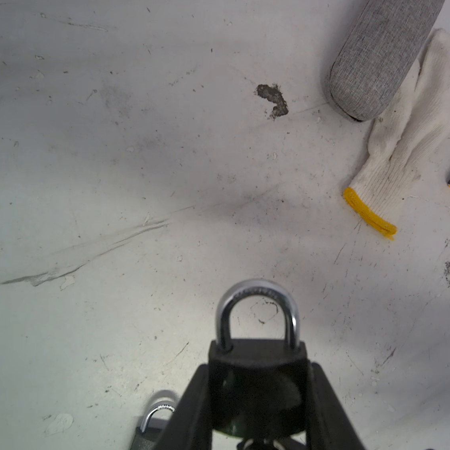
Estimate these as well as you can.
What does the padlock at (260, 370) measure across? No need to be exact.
About 0.03 meters

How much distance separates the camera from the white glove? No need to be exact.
About 0.26 meters

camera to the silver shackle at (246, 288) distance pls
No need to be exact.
About 0.08 meters

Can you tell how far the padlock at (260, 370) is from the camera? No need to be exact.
About 0.08 meters

